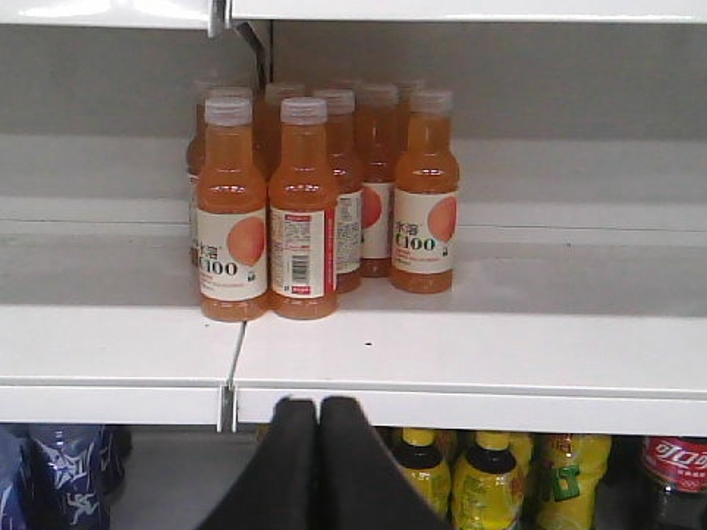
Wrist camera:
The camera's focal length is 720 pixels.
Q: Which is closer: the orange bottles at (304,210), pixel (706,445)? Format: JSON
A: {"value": "orange bottles at (304,210)"}
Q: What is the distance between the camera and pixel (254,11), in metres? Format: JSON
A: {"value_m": 0.448}
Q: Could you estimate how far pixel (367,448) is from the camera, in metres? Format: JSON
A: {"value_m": 0.098}
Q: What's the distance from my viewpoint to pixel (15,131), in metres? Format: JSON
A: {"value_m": 0.827}
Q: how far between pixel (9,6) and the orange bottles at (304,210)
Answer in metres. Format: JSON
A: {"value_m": 0.276}
